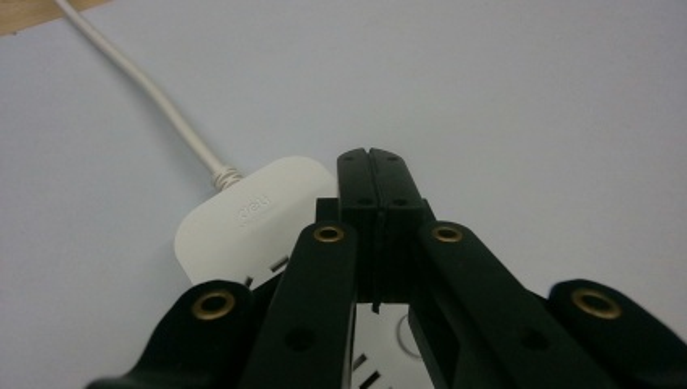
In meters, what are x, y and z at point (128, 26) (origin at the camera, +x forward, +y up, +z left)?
(0.239, 0.115, 0.147)

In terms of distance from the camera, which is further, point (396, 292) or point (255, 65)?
point (255, 65)

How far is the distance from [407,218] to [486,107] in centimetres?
16.2

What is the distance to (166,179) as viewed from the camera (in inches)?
6.97

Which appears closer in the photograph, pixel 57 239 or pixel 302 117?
pixel 57 239

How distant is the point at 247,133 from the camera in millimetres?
196

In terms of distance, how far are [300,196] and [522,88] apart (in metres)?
0.17

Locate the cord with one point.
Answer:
(161, 104)

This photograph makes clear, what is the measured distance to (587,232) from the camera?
0.575ft

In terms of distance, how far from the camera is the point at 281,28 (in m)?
0.25

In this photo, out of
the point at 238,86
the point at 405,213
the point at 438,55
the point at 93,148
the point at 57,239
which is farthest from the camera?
the point at 438,55

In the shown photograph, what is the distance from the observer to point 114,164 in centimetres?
18.0

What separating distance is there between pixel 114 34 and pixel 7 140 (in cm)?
9.5

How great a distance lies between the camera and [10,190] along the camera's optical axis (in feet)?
0.56

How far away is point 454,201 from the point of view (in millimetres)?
181

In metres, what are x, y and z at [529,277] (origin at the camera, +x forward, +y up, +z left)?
(0.162, -0.039, -0.086)

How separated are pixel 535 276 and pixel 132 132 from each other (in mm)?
219

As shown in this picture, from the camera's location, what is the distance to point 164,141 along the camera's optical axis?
0.19 metres
